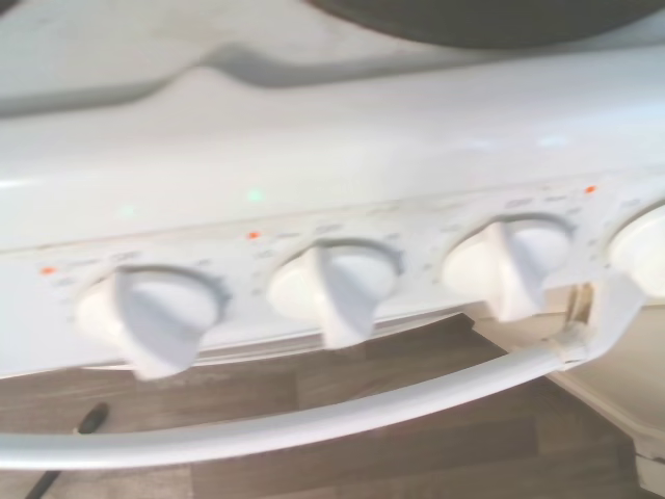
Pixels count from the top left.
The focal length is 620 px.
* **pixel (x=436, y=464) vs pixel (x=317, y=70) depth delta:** 90.8 cm
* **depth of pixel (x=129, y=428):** 109.0 cm
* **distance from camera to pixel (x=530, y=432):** 113.2 cm
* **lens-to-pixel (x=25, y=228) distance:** 19.5 cm
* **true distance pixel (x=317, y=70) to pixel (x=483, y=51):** 5.5 cm
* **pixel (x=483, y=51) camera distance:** 20.7 cm
